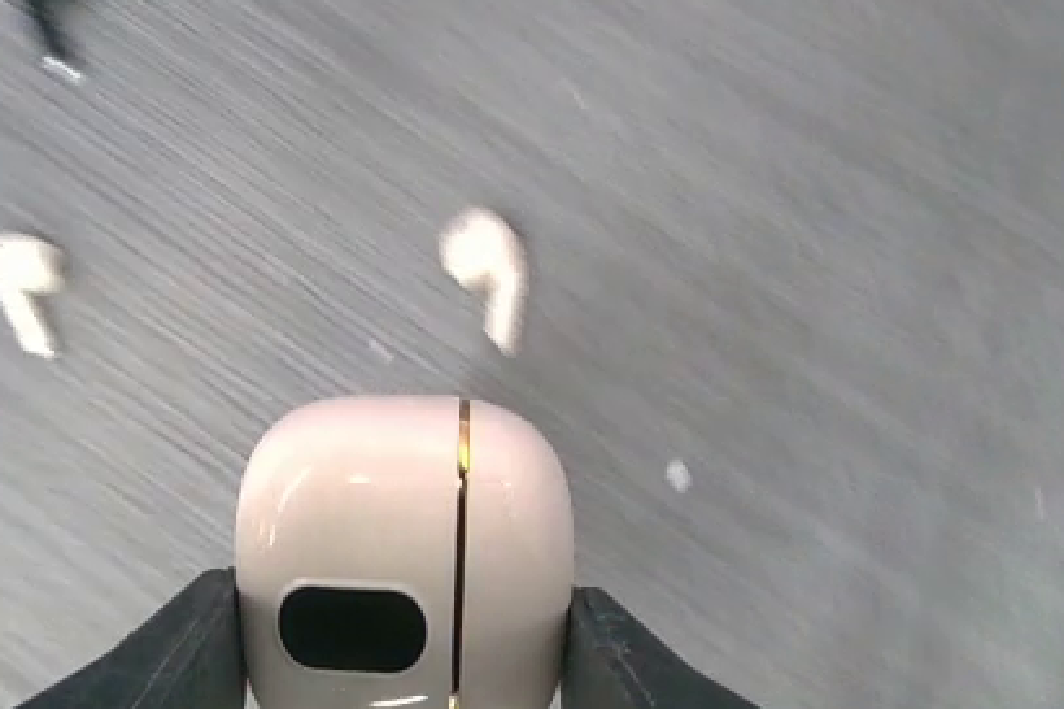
distance camera to the cream earbud at (483,255) - 243 millimetres
the cream earbud at (483,255) maximum length - 28 millimetres
grip width for the cream earbud at (483,255) - 16 millimetres
depth to the cream charging case at (403,541) - 124 millimetres
